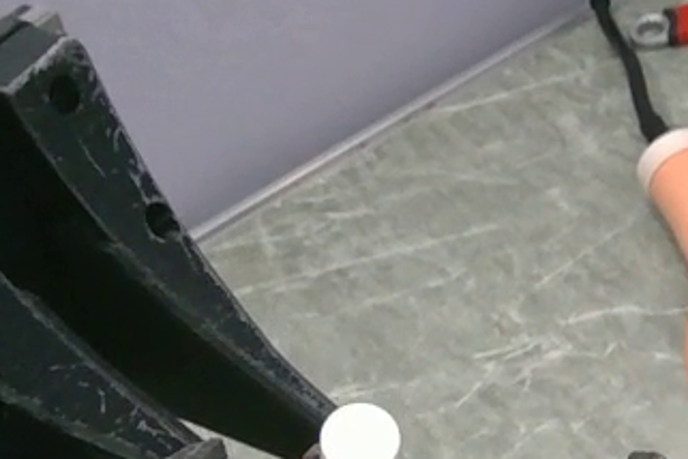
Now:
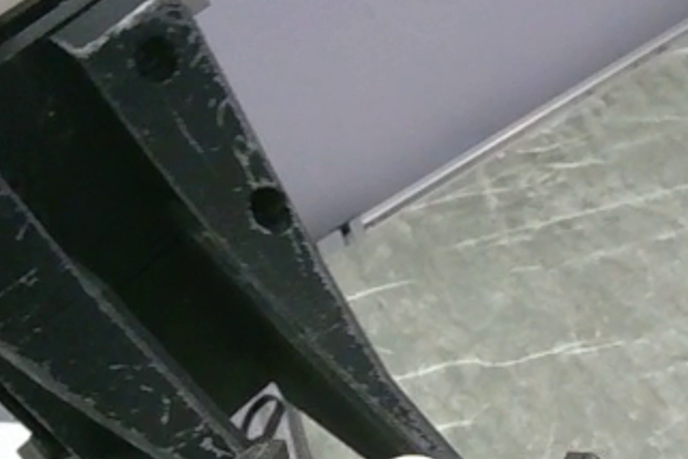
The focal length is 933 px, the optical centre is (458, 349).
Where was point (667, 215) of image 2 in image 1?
[436, 264]
